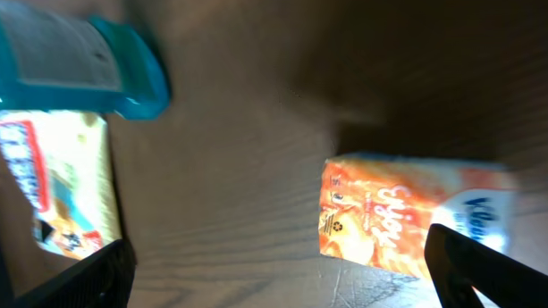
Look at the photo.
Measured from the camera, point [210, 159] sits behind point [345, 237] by 0.069 m.
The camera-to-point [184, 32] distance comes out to 0.207 m.
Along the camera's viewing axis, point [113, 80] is 0.184 m out.
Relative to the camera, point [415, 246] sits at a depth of 0.126 m.
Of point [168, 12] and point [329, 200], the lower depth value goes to point [329, 200].
